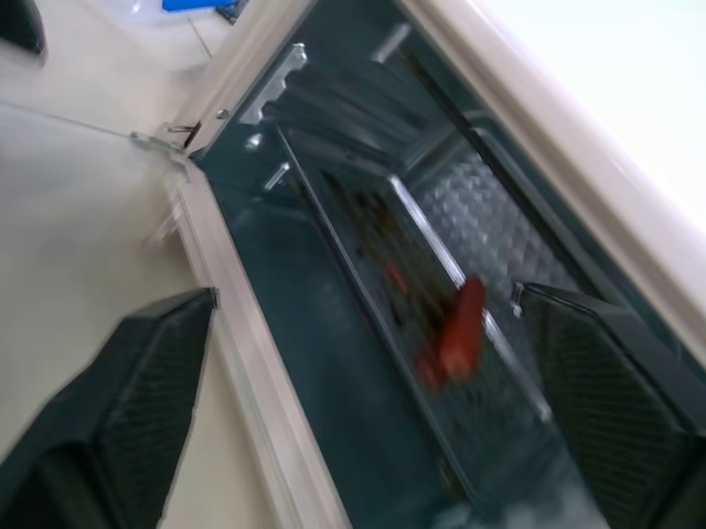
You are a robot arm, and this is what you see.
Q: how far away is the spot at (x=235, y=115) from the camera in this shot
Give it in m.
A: I'd say 0.259 m.
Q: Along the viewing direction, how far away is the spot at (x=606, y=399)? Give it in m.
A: 0.070 m, roughly.
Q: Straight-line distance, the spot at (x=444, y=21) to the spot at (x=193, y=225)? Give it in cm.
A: roughly 16.4 cm
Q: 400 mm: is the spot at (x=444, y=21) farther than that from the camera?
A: Nope
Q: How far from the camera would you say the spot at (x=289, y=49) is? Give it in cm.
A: About 23.3 cm.
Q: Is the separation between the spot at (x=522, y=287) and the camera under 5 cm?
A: Nope
